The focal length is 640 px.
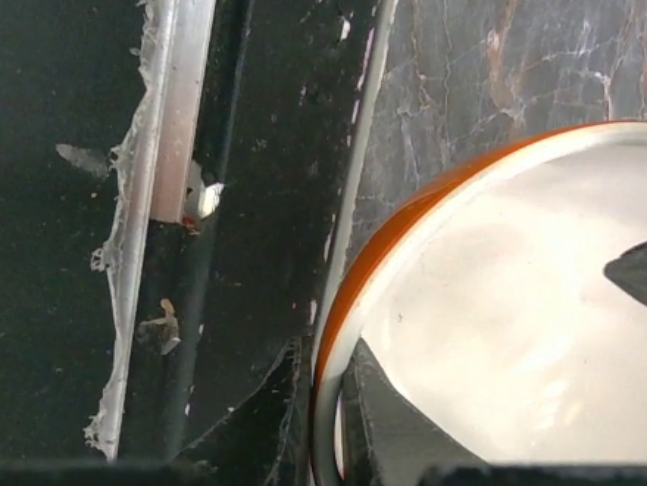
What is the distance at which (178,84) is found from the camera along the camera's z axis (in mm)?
158

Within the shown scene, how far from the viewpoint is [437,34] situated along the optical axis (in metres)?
0.198

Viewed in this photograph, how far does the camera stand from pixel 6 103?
0.447 ft

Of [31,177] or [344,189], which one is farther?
[344,189]

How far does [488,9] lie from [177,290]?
0.132 metres

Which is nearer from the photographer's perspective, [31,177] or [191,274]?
[31,177]

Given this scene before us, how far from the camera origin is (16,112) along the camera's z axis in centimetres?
13.7

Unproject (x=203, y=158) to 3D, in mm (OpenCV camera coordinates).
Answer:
(-31, -22, 167)

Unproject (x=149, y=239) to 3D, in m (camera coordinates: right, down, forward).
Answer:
(-0.044, -0.001, 0.163)

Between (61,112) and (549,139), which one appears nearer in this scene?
(549,139)

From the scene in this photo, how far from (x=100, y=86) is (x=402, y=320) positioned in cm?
9.3

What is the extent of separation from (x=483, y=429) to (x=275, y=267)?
75 millimetres

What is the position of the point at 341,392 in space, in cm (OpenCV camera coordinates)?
(0.3, 2.6, 10.9)

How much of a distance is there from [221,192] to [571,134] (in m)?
0.093

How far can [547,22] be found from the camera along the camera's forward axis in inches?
8.76

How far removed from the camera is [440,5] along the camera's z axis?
196 millimetres

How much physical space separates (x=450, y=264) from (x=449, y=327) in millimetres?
20

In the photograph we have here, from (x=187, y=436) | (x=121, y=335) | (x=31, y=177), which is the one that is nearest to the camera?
(x=31, y=177)

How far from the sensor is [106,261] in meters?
0.156

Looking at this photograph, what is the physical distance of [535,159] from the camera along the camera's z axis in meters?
0.113

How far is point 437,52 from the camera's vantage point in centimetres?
20.0

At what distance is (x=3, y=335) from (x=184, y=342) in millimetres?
47

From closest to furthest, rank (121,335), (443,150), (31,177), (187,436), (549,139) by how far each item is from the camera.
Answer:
(549,139) → (31,177) → (121,335) → (187,436) → (443,150)
